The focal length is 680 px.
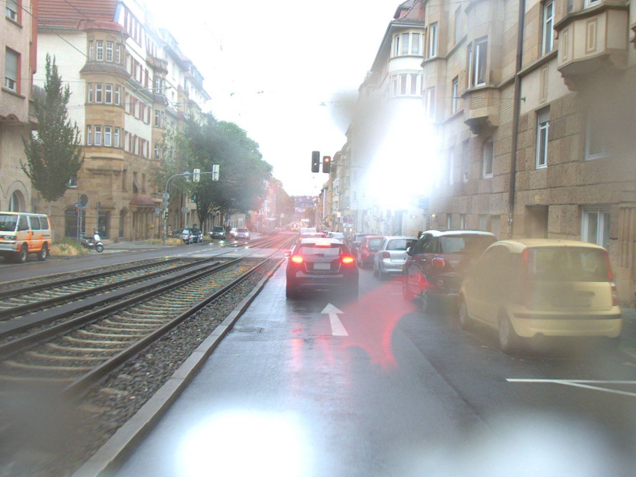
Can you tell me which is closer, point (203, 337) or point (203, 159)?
point (203, 337)

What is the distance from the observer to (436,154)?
3741cm

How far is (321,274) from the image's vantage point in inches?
615

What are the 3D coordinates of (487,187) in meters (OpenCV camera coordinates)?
(6.67, -1.90, 26.52)

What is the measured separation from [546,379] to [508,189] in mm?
17176

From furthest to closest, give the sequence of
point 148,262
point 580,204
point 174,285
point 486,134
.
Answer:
point 148,262, point 486,134, point 174,285, point 580,204

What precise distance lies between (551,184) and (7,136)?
2866 cm

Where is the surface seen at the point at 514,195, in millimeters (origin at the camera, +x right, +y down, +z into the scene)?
(6681, -1384, 22804)

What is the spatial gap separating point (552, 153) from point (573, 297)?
38.6 ft

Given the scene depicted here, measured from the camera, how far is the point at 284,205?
622 inches

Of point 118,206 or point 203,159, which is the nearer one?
point 118,206

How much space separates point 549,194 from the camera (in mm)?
19678

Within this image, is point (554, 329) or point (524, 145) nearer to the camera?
point (554, 329)

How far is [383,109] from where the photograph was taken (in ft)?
217

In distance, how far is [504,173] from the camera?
24210mm

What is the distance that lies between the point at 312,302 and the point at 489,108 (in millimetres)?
13055

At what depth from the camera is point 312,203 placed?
15.7 m

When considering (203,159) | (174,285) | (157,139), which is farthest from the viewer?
(203,159)

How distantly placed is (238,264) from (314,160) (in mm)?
12143

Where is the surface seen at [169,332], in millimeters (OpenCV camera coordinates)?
(-2277, 1381, 10402)

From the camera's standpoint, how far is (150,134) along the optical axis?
67.8m

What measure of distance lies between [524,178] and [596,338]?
44.3 ft

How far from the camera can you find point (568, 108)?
60.0ft
